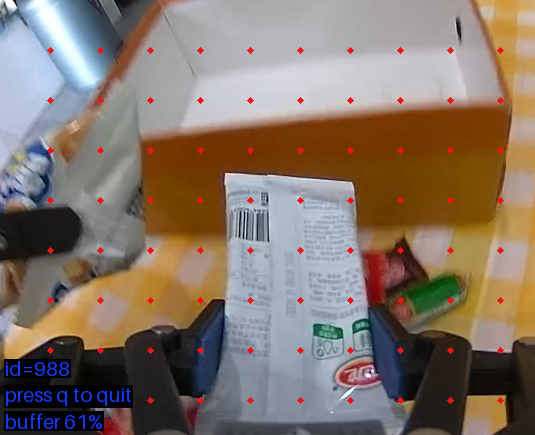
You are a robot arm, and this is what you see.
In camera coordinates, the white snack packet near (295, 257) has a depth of 6 in.
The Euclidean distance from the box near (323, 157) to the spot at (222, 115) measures 8 in.
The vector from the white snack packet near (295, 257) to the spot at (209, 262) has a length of 8 in.
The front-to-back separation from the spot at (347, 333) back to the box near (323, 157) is 5 in.
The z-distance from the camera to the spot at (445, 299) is 10 in.
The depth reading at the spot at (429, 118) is 9 in.
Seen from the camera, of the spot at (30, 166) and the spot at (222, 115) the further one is the spot at (222, 115).
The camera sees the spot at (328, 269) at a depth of 6 in.
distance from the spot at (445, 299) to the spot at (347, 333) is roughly 6 in
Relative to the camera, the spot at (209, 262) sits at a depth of 14 in.
